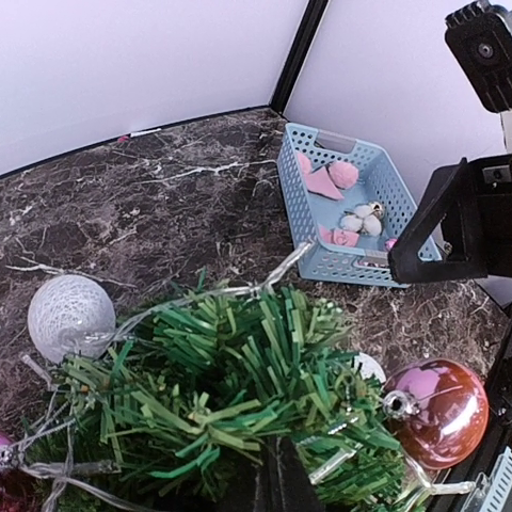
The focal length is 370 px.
Trimming one side off the image so that the white woven ball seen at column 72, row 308 stays in, which side goes, the left or right?
A: right
B: left
A: right
If the white woven ball switched sides relative to the gripper, would it end up on the camera's right?
A: no
B: yes
B: yes
